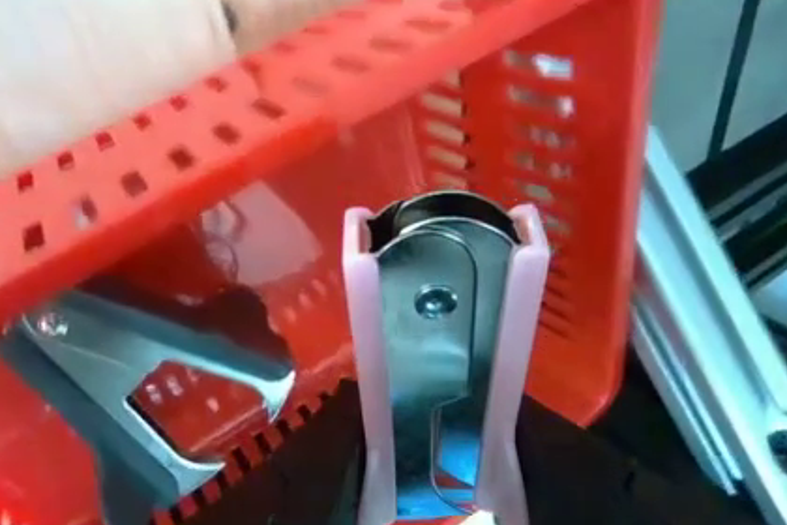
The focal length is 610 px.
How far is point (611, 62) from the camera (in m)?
0.099
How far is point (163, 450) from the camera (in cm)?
13.6
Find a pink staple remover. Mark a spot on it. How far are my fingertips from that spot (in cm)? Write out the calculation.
Where the fingertips would meet: at (428, 427), depth ~ 11.0 cm
Pink staple remover: at (435, 332), depth ~ 7.6 cm
Forward = object depth - fingertip depth = 7.6 - 11.0 = -3.4 cm
Right of the fingertips ~ -0.2 cm
Down from the fingertips ~ -1.8 cm
Distance = sqrt(forward**2 + right**2 + down**2) = sqrt((-3.4)**2 + (-0.2)**2 + (-1.8)**2) = 3.9 cm
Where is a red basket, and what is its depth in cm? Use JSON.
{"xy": [49, 182], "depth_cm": 9.1}
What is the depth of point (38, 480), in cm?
14.8
